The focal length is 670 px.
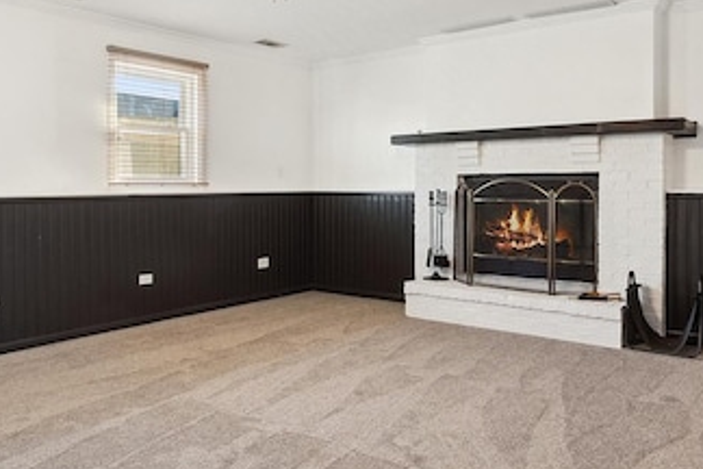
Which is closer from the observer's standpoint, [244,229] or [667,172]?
[667,172]

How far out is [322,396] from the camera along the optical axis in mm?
3845

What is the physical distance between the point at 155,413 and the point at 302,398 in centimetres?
80

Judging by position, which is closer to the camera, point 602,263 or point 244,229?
point 602,263

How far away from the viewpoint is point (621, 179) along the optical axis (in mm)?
5278

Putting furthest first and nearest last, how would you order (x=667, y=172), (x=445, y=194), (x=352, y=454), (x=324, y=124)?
1. (x=324, y=124)
2. (x=445, y=194)
3. (x=667, y=172)
4. (x=352, y=454)

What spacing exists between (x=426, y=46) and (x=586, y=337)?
116 inches

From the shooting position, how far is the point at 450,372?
4365 mm

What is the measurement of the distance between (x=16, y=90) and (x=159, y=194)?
4.93 feet

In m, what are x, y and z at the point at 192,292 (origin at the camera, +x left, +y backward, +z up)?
(1.47, -6.13, -0.51)

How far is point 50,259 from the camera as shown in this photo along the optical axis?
503 centimetres

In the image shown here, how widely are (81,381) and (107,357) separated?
0.55 metres

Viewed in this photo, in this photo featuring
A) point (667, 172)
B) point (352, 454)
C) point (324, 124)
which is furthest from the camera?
point (324, 124)

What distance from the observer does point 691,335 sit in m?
5.07

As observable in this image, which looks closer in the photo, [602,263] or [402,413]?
[402,413]

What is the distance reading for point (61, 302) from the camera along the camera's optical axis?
512 cm

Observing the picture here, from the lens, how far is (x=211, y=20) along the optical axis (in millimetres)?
5360

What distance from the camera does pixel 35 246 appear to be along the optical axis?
4920 mm

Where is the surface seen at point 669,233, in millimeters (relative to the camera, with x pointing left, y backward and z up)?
(-2413, -5230, 28)

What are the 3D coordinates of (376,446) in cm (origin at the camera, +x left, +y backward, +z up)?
(-11, -316, -95)

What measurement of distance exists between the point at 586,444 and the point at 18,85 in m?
4.35

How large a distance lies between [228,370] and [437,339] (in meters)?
1.70

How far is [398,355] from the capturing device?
4767mm
